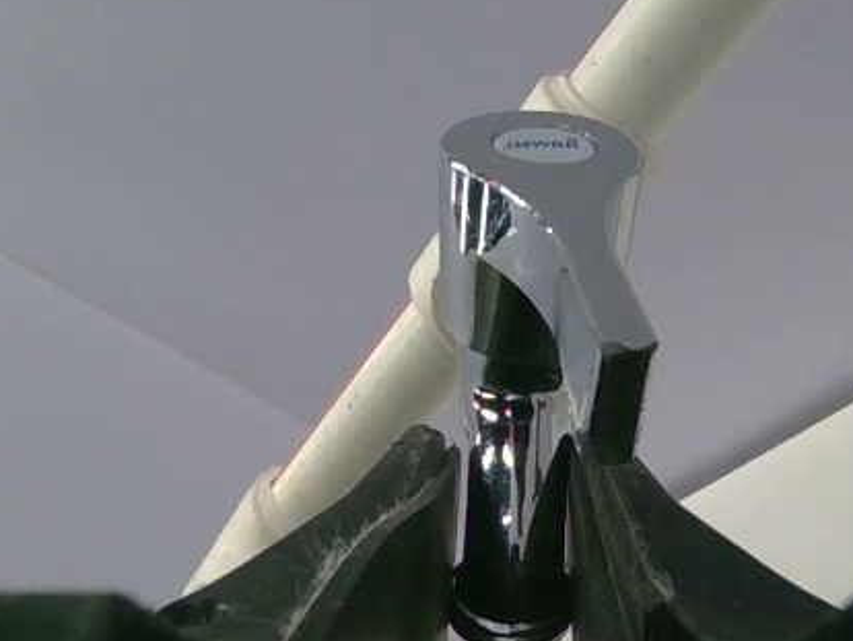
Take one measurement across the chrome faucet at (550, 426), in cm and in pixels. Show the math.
Real size ~ 7.8 cm
Edge pixels: (540, 111), (558, 638)
Apparent size = sqrt((558 - 540)**2 + (638 - 111)**2) = 527 px
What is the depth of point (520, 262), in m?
0.119
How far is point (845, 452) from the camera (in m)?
0.702
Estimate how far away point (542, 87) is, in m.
0.196
